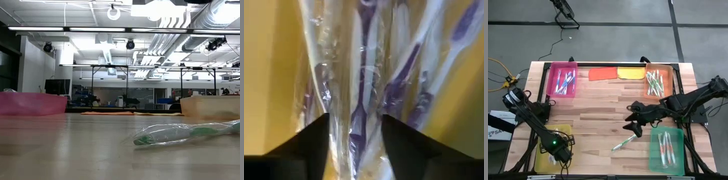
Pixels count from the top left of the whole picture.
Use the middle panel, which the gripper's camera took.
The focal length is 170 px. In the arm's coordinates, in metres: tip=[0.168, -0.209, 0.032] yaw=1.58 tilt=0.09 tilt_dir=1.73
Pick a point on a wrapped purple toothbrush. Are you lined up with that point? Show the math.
Wrapped purple toothbrush: pixel (357, 113)
Going straight down, the gripper lands at: (355, 116)
Offset right in the image ≈ 0.002 m
Offset up in the image ≈ 0.003 m
Image right, in the arm's axes = (cos(yaw), sin(yaw)) = (cos(1.58), sin(1.58)) = (-0.009, 1.000)
Image up, in the arm's axes = (-sin(yaw), cos(yaw)) = (-1.000, -0.009)
Move = offset right × image right + offset up × image up = 0.002 × (-0.009, 1.000) + 0.003 × (-1.000, -0.009) = (-0.003, 0.002) m
Goal = tip + move = (0.168, -0.209) + (-0.003, 0.002) = (0.165, -0.207) m
Distance to move = √((-0.003)² + 0.002²) = 0.004 m
Lined up (within 0.02 m)? 0.004 < 0.02, so yes
